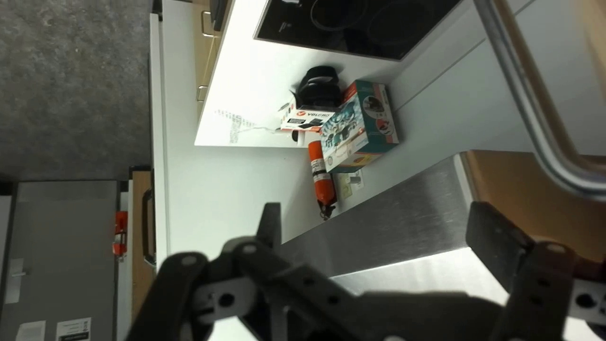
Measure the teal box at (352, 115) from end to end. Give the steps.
True size ≈ 29.0 cm
Endpoints: (346, 89), (364, 164)
Size in pixels = √((364 − 346)² + (164 − 89)²) = 77 px
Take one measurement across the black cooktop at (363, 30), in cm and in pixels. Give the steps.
True size ≈ 51.1 cm
Endpoints: (257, 30), (431, 30)
Size in pixels = 431 − 257 = 174 px
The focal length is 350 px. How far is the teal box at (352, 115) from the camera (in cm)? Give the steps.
Distance from the camera = focal length × true size ÷ size in pixels = 350 × 29.0 ÷ 77 = 131.8 cm
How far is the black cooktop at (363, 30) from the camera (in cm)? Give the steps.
Distance from the camera = focal length × true size ÷ size in pixels = 350 × 51.1 ÷ 174 = 102.8 cm
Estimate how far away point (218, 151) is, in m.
1.67
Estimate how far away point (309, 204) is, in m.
1.72
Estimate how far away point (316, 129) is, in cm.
146.2
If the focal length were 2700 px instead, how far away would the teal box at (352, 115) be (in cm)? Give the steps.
Distance from the camera = focal length × true size ÷ size in pixels = 2700 × 29.0 ÷ 77 = 1016.9 cm
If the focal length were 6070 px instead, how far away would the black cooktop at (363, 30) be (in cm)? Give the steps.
Distance from the camera = focal length × true size ÷ size in pixels = 6070 × 51.1 ÷ 174 = 1782.6 cm
